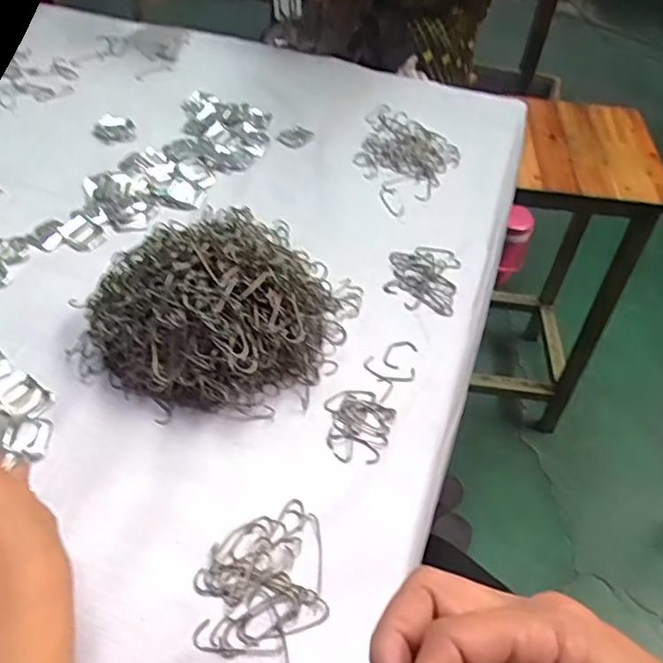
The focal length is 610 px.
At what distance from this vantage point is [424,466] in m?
0.42

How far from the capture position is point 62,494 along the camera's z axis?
1.252 feet

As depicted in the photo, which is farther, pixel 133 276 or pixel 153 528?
pixel 133 276

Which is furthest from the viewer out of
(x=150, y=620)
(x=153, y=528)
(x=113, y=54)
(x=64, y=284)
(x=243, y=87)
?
(x=113, y=54)

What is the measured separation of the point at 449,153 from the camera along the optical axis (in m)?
0.68

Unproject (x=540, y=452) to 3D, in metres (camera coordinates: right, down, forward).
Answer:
(0.478, 0.277, 1.397)

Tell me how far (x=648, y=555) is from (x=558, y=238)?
76.7 cm

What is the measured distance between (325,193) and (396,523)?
0.36 m

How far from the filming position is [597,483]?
4.407ft

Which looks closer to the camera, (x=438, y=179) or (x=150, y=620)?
(x=150, y=620)

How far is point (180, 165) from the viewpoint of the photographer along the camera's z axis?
2.034 feet

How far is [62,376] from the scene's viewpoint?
44.2cm

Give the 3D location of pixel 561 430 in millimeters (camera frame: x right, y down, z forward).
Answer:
(535, 231, 1420)

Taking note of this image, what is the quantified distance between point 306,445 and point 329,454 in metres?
0.02

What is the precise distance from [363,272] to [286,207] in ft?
0.40

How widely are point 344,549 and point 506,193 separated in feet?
1.47

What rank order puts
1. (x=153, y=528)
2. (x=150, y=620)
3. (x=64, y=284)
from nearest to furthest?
1. (x=150, y=620)
2. (x=153, y=528)
3. (x=64, y=284)

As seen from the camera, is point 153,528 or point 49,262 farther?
point 49,262

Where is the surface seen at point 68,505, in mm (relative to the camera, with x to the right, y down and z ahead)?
(-164, 109, 377)

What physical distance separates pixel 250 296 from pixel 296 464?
119 millimetres

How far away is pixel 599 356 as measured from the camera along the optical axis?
1560 mm

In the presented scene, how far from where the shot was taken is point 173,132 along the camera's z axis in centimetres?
67.4

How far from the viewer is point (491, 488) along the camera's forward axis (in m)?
1.30
